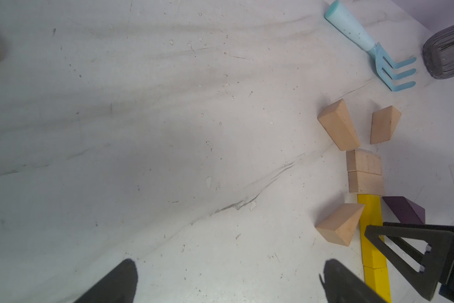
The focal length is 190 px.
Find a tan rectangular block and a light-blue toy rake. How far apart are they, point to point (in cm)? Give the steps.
Tan rectangular block: at (365, 183), depth ≈ 27.3 cm
Light-blue toy rake: at (339, 15), depth ≈ 30.3 cm
Gap in the image plane ≈ 24.9 cm
Depth gap = 30.3 - 27.3 = 3.0 cm
Total distance = √(gap in the image plane² + depth gap²) = √(24.9² + 3.0²) = 25.1 cm
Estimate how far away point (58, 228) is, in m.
0.143
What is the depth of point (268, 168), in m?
0.227
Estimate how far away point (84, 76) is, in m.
0.165
